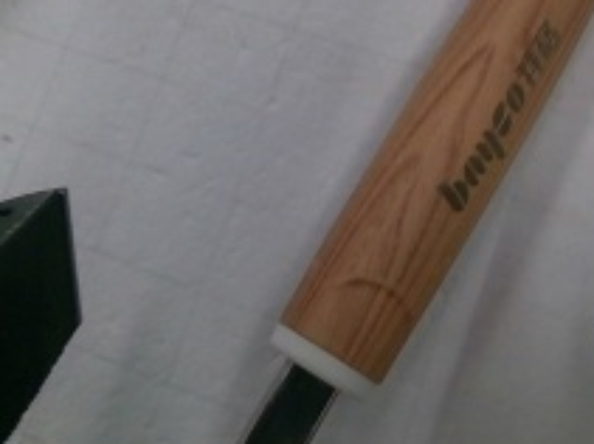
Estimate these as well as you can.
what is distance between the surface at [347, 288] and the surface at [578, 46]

7.5 cm

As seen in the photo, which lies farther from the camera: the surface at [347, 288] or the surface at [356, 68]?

the surface at [356, 68]

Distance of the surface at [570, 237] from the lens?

12.4 cm

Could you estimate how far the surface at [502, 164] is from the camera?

11.0 cm

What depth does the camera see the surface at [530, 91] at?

11.0 cm

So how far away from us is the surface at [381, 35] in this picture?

13.0 cm

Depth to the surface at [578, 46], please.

12.8 cm

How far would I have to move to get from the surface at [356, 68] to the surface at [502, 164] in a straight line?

3.8 cm

